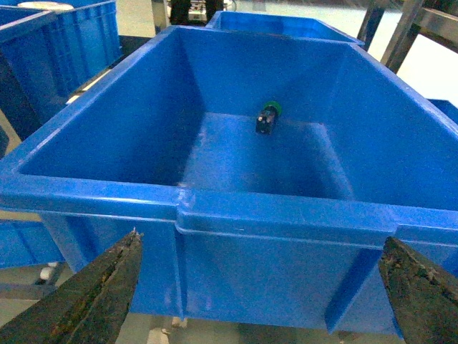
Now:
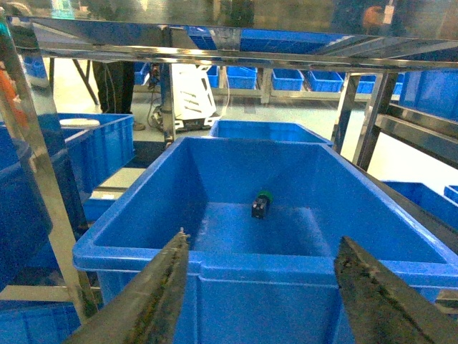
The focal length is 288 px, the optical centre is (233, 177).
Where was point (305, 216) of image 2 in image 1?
[317, 133]
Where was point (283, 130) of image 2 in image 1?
[299, 27]
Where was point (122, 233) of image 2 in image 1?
[75, 153]
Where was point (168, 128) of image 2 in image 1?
[160, 21]
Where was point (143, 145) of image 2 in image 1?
[134, 42]
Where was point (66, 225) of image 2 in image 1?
[14, 137]
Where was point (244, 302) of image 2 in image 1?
[239, 255]
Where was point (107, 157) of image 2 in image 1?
[85, 53]
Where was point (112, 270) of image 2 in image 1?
[47, 211]
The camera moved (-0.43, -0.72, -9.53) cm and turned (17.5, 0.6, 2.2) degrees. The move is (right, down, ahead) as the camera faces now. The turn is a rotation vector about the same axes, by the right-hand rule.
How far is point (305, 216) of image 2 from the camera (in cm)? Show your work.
In image 1: (317, 133)
Lens distortion: small
Corrected for the turn = (317, 133) rotated by (-17.5, -0.6, -2.2) degrees = (314, 218)
Shift in x = 314 − 305 = 9 px, too small to triangulate
Estimated depth ≈ 69.2 cm
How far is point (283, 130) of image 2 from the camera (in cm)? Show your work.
In image 1: (299, 27)
Lens distortion: small
Corrected for the turn = (299, 27) rotated by (-17.5, -0.6, -2.2) degrees = (286, 124)
Shift in y = 124 − 130 = -6 px, too small to triangulate
Estimated depth ≈ 112.2 cm
